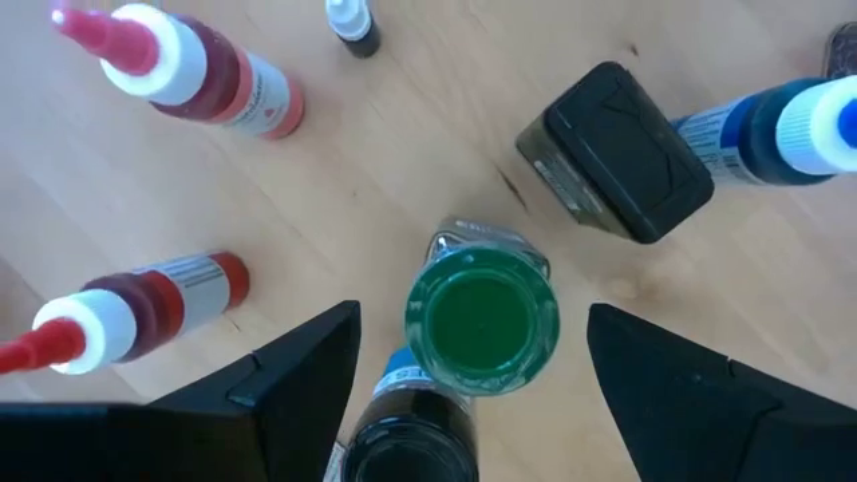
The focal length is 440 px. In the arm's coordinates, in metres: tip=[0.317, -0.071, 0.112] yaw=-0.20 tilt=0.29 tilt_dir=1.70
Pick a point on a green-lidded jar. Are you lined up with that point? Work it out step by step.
Green-lidded jar: at (484, 309)
Spot straight below the gripper: (473, 308)
Offset right in the picture: about 0.003 m
Offset up in the picture: about 0.000 m
Picture right, in the arm's axes = (cos(yaw), sin(yaw)) = (cos(-0.20), sin(-0.20)) = (0.980, -0.199)
Picture up, in the arm's axes = (-sin(yaw), cos(yaw)) = (0.199, 0.980)
Move = offset right * picture right + offset up * picture up = 0.003 * (0.980, -0.199) + 0.000 * (0.199, 0.980) = (0.003, -0.001) m
Target = tip + move = (0.317, -0.071) + (0.003, -0.001) = (0.320, -0.072) m
Distance to move = sqrt(0.003^2 + (-0.001)^2) = 0.003 m
Lined up (within 0.02 m)? 0.003 < 0.02, so yes
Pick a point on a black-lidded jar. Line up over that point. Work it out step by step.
Black-lidded jar: at (411, 446)
Spot straight below the gripper: (473, 308)
Offset right in the picture: about -0.019 m
Offset up in the picture: about -0.045 m
Picture right, in the arm's axes = (cos(yaw), sin(yaw)) = (cos(-0.20), sin(-0.20)) = (0.980, -0.199)
Picture up, in the arm's axes = (-sin(yaw), cos(yaw)) = (0.199, 0.980)
Move = offset right * picture right + offset up * picture up = -0.019 * (0.980, -0.199) + (-0.045) * (0.199, 0.980) = (-0.028, -0.040) m
Target = tip + move = (0.317, -0.071) + (-0.028, -0.040) = (0.289, -0.111) m
Distance to move = sqrt((-0.028)^2 + (-0.040)^2) = 0.049 m
Lined up already (within 0.02 m)? 0.049 >= 0.02, so no
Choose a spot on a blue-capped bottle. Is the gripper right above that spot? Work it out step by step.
Blue-capped bottle: at (774, 139)
Spot straight below the gripper: (473, 308)
Offset right in the picture: about 0.095 m
Offset up in the picture: about 0.049 m
Picture right, in the arm's axes = (cos(yaw), sin(yaw)) = (cos(-0.20), sin(-0.20)) = (0.980, -0.199)
Picture up, in the arm's axes = (-sin(yaw), cos(yaw)) = (0.199, 0.980)
Move = offset right * picture right + offset up * picture up = 0.095 * (0.980, -0.199) + 0.049 * (0.199, 0.980) = (0.103, 0.029) m
Target = tip + move = (0.317, -0.071) + (0.103, 0.029) = (0.420, -0.042) m
Distance to move = sqrt(0.103^2 + 0.029^2) = 0.107 m
Lined up (within 0.02 m)? 0.107 >= 0.02, so no
